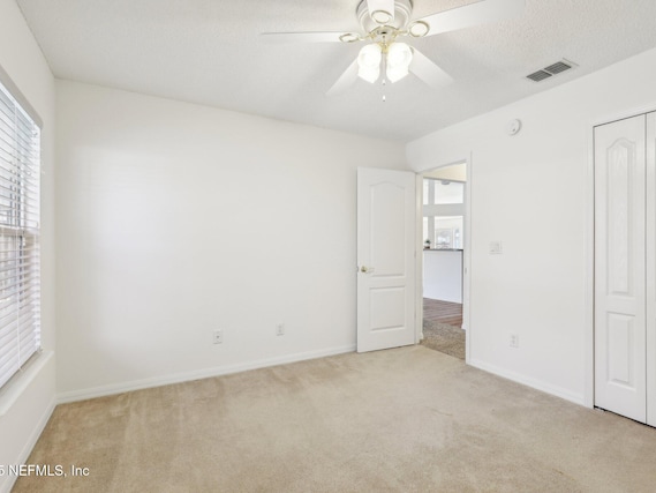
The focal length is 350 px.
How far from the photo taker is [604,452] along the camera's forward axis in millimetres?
2066

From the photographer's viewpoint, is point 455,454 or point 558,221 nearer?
point 455,454

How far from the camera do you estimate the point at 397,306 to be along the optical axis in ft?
13.8

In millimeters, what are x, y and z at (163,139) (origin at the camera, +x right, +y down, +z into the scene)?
(-1441, -939, 3106)

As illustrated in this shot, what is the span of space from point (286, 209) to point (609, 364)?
299cm

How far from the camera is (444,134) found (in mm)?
3918

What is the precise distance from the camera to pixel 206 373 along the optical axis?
3274mm

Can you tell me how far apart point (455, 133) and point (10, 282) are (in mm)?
3866

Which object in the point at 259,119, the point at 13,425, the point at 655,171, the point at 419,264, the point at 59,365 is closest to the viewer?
the point at 13,425

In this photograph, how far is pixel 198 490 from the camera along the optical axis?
69.8 inches

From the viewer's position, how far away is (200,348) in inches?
128

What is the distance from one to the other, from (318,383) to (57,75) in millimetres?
3211

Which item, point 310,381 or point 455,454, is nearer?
point 455,454

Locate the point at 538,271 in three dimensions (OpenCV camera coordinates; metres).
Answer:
(1.80, 0.22, 2.99)

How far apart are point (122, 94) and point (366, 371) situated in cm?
326

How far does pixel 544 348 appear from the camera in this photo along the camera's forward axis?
2951 millimetres

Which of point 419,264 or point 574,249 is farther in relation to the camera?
point 419,264

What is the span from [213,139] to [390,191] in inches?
79.8

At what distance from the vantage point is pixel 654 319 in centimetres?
233

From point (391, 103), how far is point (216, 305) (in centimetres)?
247

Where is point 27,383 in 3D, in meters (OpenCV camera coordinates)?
(-1.65, 0.75, 1.95)

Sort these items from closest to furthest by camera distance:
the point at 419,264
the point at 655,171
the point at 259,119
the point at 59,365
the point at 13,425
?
the point at 13,425 < the point at 655,171 < the point at 59,365 < the point at 259,119 < the point at 419,264

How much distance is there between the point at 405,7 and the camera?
1.79m
